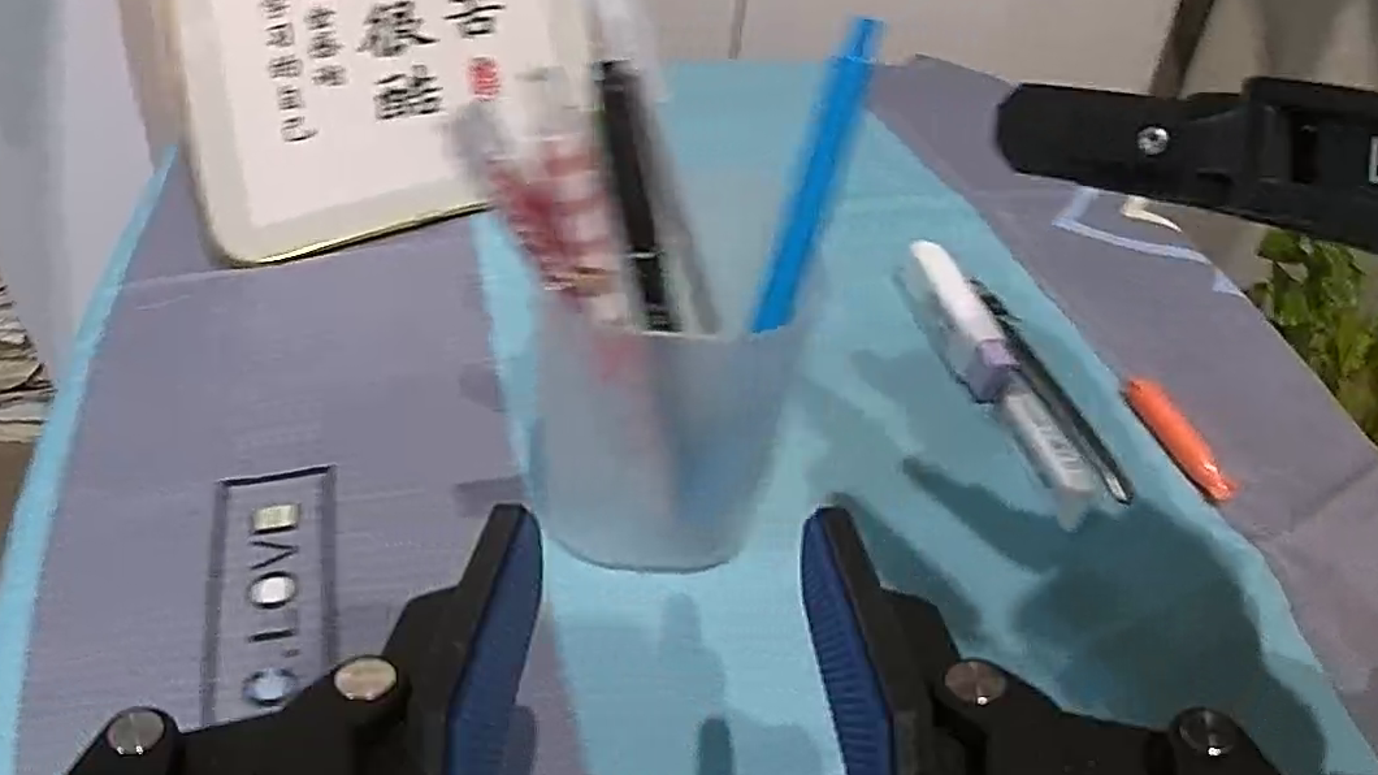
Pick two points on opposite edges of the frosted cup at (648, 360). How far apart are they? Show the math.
True span ≈ 6.2 cm
Endpoints: (539, 326), (786, 403)
Apparent span = √((786 − 539)² + (403 − 326)²) = 259 px
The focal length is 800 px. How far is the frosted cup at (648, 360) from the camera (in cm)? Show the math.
Depth = focal length × true span / apparent span = 800 × 6.2 / 259 = 19.2 cm
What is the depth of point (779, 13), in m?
0.71
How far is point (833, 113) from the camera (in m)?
0.18
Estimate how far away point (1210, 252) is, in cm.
86.2
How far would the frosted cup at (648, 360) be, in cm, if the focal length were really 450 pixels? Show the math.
Depth = focal length × true span / apparent span = 450 × 6.2 / 259 = 10.8 cm
